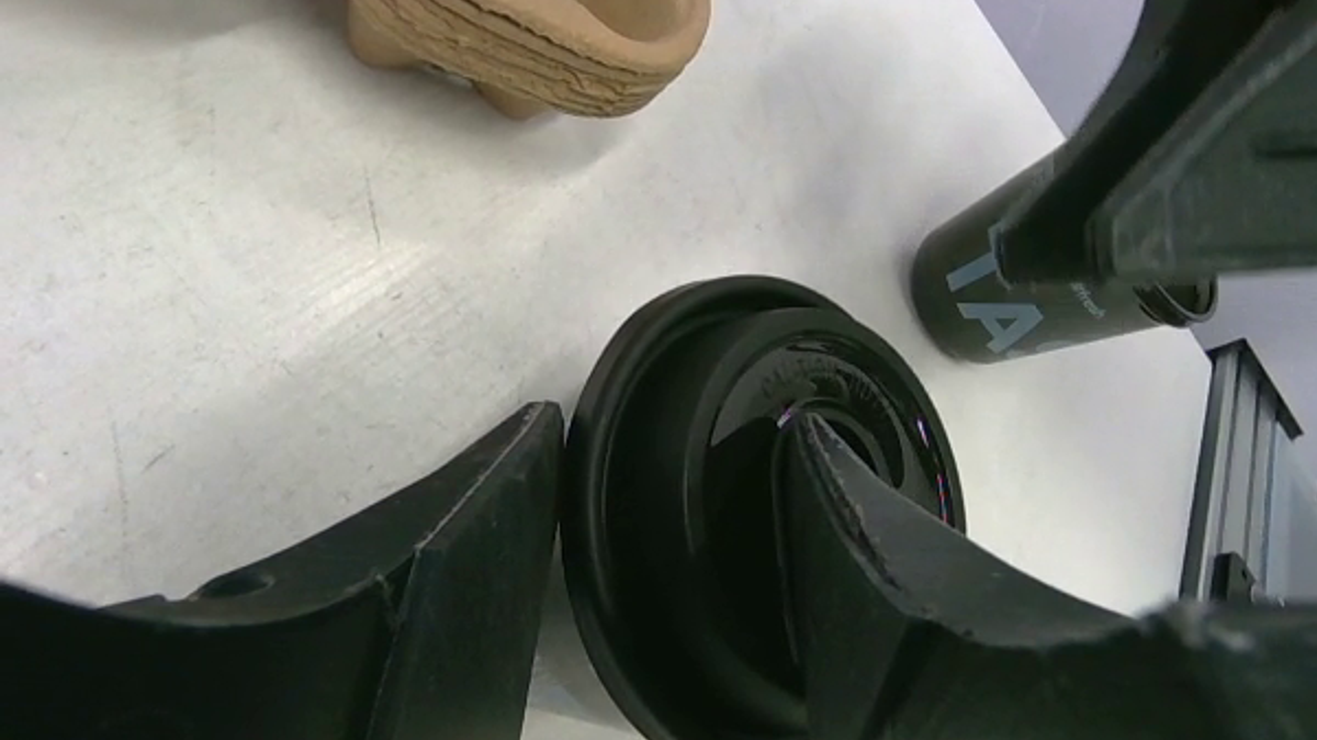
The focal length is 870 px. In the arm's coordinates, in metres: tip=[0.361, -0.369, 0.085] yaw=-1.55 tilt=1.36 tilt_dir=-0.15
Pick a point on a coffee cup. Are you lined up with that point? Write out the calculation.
Coffee cup: at (683, 572)
Spot straight below the gripper: (668, 430)
Gap right in the image ≈ -0.007 m
Gap up in the image ≈ -0.026 m
Image right, in the arm's axes = (cos(yaw), sin(yaw)) = (cos(-1.55), sin(-1.55)) = (0.021, -1.000)
Image up, in the arm's axes = (-sin(yaw), cos(yaw)) = (1.000, 0.021)
Move = gap right × image right + gap up × image up = -0.007 × (0.021, -1.000) + (-0.026) × (1.000, 0.021) = (-0.026, 0.006) m
Target = tip + move = (0.361, -0.369) + (-0.026, 0.006) = (0.335, -0.363) m
Distance to move = √((-0.026)² + 0.006²) = 0.027 m
Lined up (within 0.02 m)? 0.027 ≥ 0.02, so no
